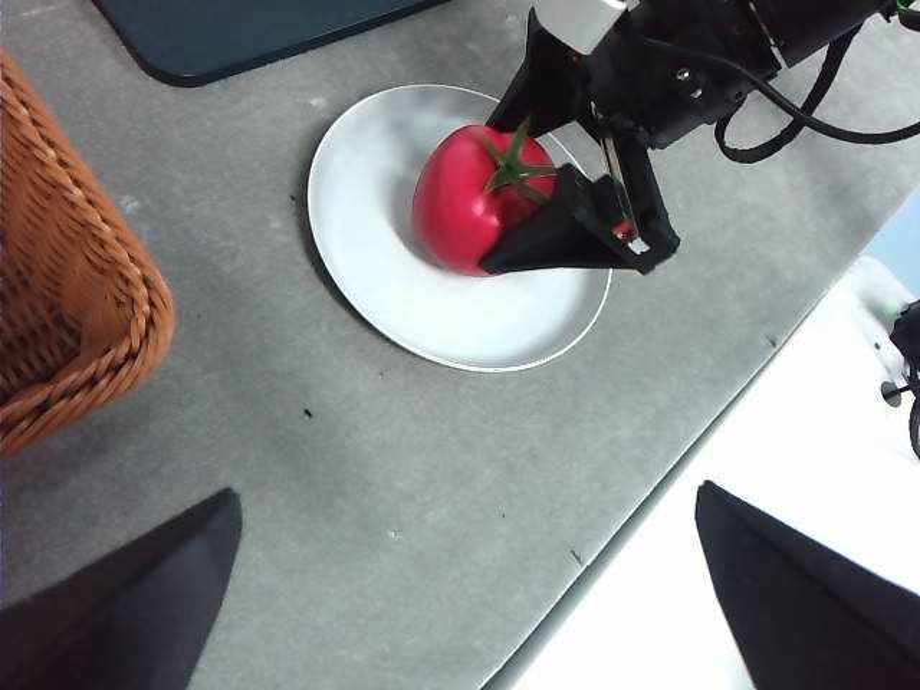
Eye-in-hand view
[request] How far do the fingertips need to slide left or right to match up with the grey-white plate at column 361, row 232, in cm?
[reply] 6.2 centimeters left.
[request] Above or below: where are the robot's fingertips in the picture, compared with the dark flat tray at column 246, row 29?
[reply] Below.
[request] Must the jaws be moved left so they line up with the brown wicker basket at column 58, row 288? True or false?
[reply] True.
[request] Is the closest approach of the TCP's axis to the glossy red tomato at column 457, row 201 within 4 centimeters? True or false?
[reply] True.
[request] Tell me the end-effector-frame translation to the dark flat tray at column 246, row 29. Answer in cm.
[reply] 13.2 centimeters left, 11.0 centimeters up and 31.9 centimeters forward.
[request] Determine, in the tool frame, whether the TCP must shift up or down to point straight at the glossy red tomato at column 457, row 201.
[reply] Up.
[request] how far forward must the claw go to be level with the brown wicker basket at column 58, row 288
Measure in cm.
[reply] 16.8 centimeters.
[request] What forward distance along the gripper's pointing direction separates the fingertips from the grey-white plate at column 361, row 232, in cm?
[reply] 26.0 centimeters.
